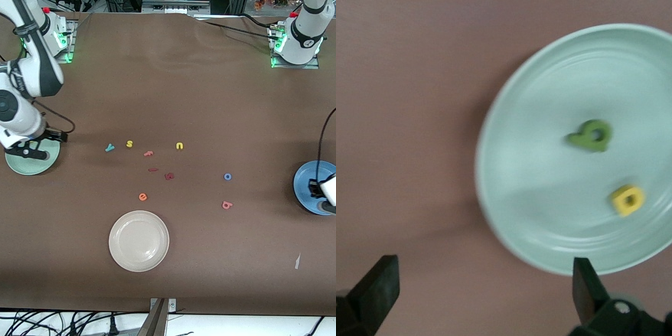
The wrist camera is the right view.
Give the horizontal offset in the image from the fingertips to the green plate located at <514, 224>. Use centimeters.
Right: 1.7 cm.

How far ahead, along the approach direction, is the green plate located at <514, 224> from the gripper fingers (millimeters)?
About 80 mm.

